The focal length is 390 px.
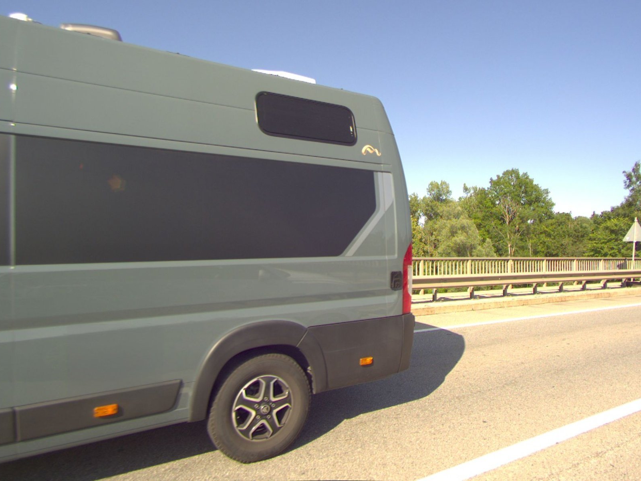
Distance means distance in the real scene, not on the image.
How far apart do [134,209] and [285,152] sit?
1.06 meters

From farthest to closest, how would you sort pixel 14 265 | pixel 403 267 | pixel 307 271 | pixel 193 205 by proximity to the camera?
pixel 403 267
pixel 307 271
pixel 193 205
pixel 14 265

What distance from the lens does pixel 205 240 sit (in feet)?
8.41

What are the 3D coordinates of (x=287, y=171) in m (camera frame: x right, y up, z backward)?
(-0.23, 0.48, -2.85)

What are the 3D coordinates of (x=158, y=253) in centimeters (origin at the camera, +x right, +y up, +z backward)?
(-97, -8, -242)

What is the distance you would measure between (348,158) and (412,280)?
1.14 meters

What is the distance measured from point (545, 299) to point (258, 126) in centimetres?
1058

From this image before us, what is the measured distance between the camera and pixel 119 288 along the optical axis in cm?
229

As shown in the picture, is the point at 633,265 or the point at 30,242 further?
the point at 633,265

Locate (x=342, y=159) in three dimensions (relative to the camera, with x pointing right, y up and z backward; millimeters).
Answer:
(172, 603, -3047)

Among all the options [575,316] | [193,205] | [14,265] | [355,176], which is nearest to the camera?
[14,265]

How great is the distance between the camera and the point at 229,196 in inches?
102

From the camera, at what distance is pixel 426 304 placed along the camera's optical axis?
3396mm

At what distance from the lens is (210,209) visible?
2.57 m

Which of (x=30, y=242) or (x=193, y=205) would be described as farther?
(x=193, y=205)

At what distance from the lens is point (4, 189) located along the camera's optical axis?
2095mm

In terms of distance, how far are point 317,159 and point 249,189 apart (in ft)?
1.94

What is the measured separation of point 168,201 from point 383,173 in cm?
166

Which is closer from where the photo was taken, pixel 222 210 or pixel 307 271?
pixel 222 210

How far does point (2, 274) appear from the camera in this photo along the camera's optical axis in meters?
2.08

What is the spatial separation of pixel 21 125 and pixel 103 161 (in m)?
0.40

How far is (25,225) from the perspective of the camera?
6.98 feet

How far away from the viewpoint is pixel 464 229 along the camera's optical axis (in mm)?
56573
